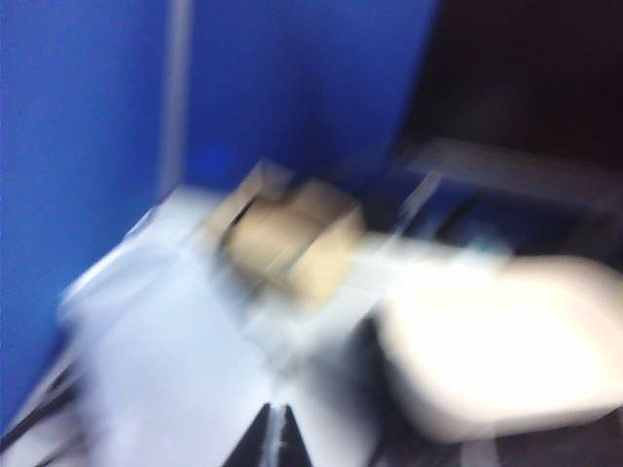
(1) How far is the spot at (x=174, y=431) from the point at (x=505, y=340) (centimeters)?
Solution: about 21.8 centimetres
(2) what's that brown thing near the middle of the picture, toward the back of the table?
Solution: looks like an open cardboard box
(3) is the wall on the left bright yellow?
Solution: no, it's blue
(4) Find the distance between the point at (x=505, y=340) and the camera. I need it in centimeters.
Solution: about 30.4 centimetres
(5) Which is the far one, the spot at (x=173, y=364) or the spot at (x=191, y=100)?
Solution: the spot at (x=191, y=100)
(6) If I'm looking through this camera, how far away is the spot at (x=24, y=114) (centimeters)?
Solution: about 22.0 centimetres
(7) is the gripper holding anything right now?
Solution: it doesn't look like the gripper at the bottom is holding anything.
